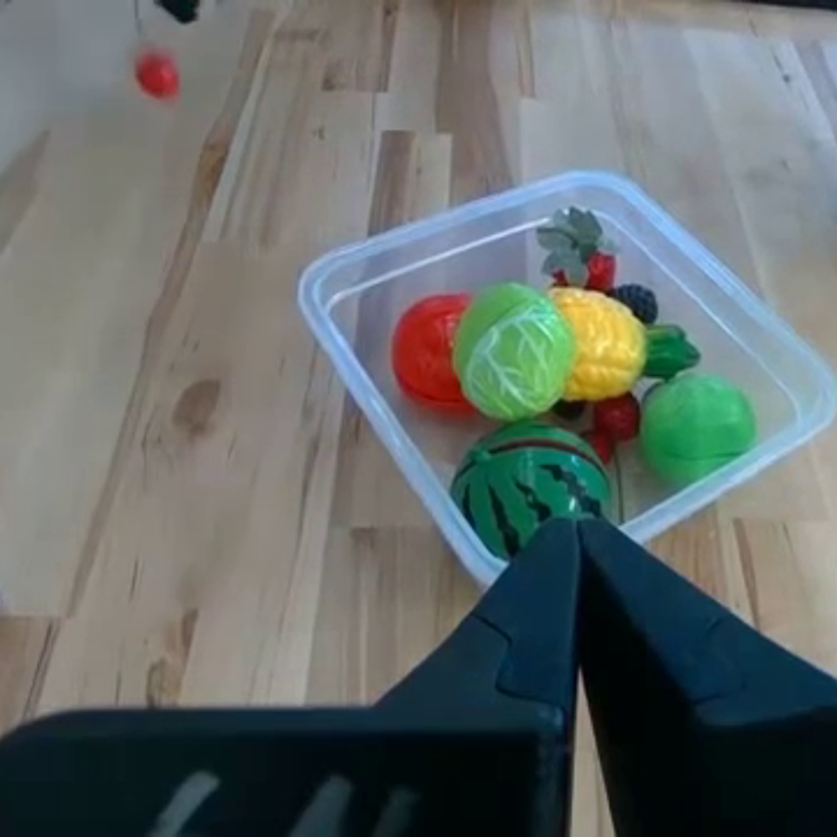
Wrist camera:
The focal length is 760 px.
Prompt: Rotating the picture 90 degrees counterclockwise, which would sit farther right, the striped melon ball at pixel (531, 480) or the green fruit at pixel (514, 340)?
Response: The striped melon ball.

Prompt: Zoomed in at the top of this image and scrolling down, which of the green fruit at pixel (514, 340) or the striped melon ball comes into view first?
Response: The green fruit.

